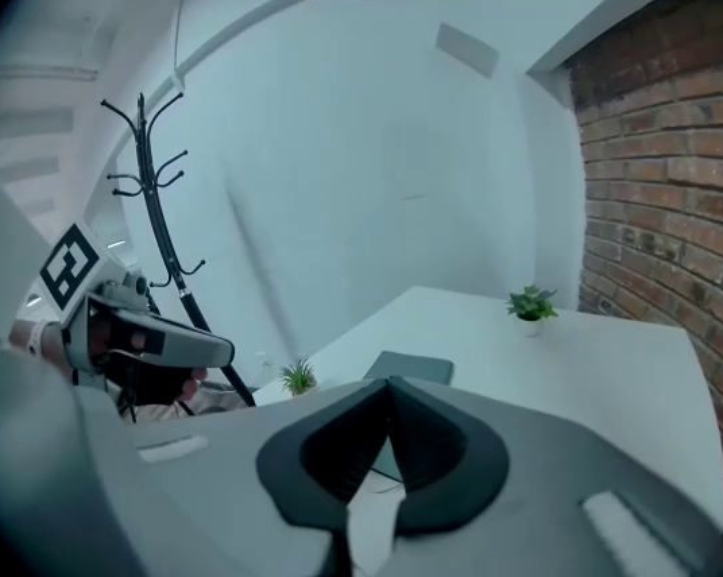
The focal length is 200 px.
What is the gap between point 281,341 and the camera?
3.642 ft

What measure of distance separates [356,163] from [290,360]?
3.536 ft

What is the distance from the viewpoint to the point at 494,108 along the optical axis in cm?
47.1

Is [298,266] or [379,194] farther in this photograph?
[298,266]

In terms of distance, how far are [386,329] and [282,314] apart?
69.0cm

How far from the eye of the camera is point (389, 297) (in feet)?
2.791

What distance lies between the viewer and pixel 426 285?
0.794 metres

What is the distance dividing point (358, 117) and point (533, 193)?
0.662m

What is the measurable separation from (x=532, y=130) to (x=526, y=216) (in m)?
0.281

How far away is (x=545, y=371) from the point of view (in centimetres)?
25.8

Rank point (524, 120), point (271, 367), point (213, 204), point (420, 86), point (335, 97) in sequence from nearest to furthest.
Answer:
point (524, 120) < point (420, 86) < point (335, 97) < point (213, 204) < point (271, 367)

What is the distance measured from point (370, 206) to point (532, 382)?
2.334ft

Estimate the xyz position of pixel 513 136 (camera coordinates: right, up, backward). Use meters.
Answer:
(0.483, 0.492, -0.451)

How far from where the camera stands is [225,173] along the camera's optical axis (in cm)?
79.4

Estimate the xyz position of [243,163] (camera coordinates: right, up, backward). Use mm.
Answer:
(-541, 544, -762)

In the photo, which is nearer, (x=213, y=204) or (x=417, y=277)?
(x=417, y=277)

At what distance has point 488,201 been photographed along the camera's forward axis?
61.9 cm

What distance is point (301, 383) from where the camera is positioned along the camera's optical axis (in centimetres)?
35.0

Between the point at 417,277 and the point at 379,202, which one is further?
the point at 417,277

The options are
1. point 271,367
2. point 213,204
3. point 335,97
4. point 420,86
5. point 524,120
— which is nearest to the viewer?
point 524,120

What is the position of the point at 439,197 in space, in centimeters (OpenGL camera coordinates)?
(27.7, 33.0, -66.0)

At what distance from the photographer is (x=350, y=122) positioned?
61.9cm

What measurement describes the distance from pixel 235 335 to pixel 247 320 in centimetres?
20.0
